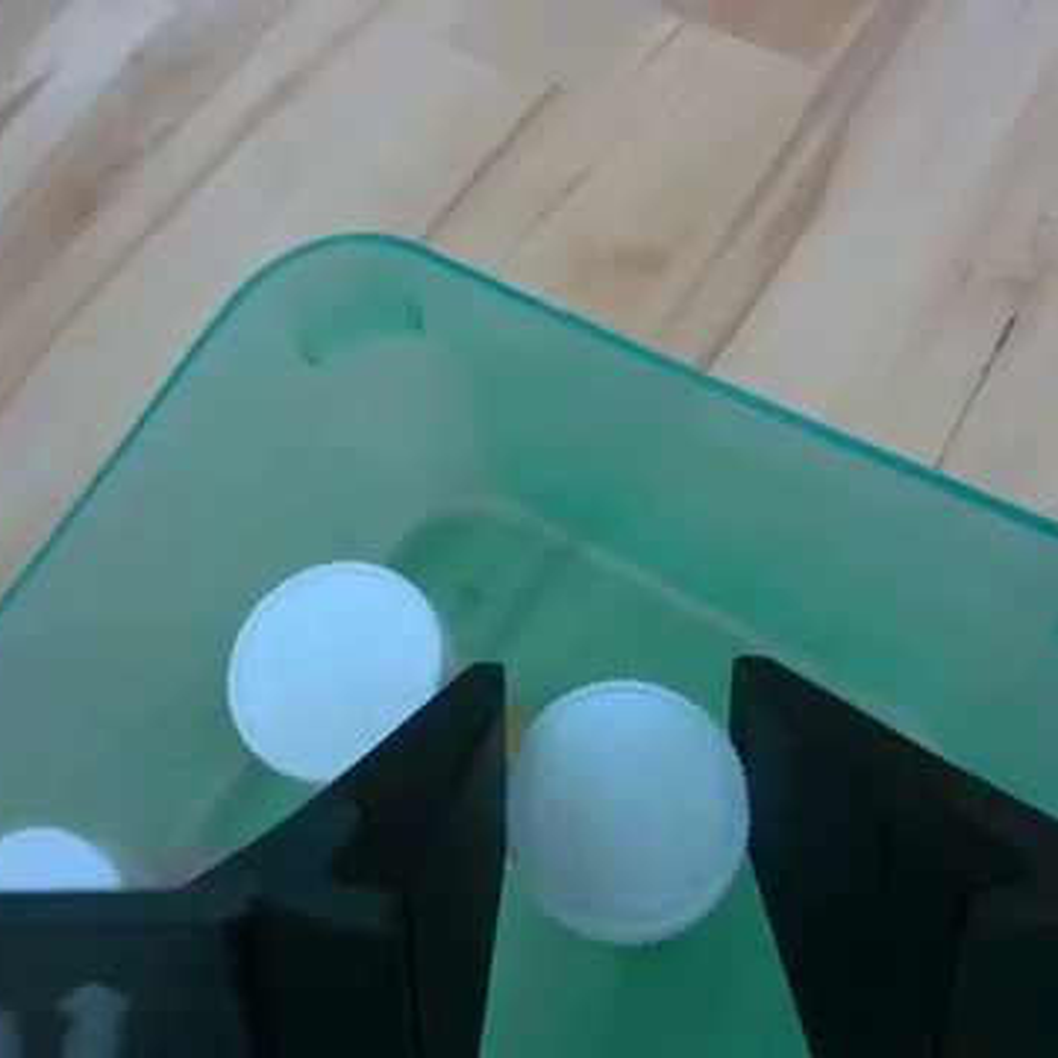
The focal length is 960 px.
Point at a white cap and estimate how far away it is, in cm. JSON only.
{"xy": [615, 809], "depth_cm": 9.8}
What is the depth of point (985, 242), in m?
0.192
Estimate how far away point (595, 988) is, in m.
0.152
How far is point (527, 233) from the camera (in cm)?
21.2
